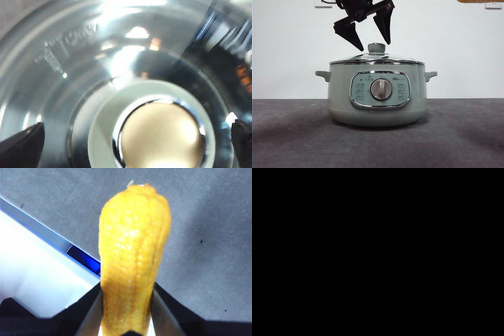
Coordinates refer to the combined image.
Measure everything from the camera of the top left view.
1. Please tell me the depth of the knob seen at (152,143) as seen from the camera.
Approximately 130 millimetres
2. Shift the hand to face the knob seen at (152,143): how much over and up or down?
Right: 6 millimetres, then down: 5 millimetres
